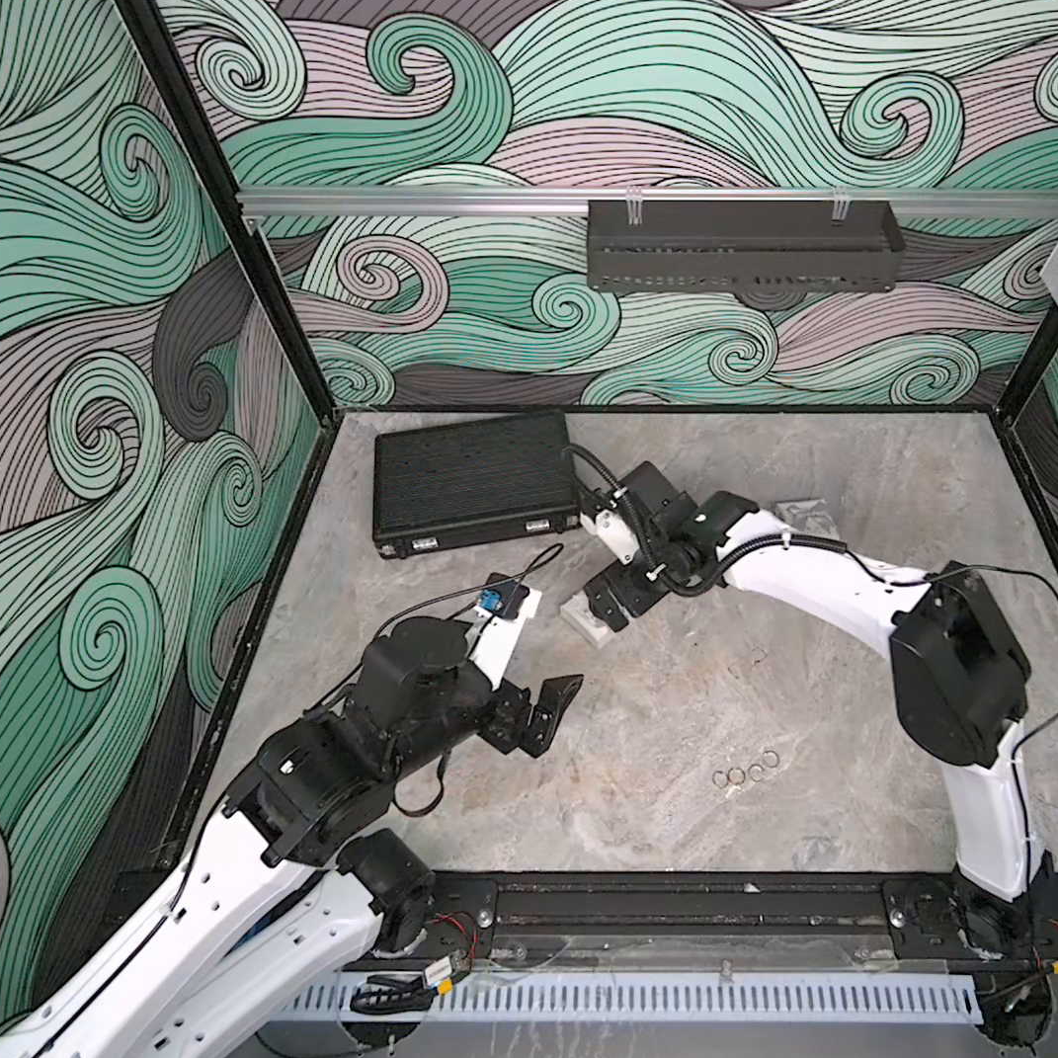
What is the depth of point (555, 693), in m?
0.61
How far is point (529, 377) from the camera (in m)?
1.23
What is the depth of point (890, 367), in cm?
122.5
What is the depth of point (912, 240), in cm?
103.9
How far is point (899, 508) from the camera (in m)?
1.10
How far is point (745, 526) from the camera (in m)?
0.65
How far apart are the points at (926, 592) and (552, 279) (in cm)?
75.6
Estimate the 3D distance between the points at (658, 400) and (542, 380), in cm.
20.6
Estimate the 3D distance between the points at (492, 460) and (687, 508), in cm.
43.6
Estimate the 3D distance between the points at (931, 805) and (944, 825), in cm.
2.3
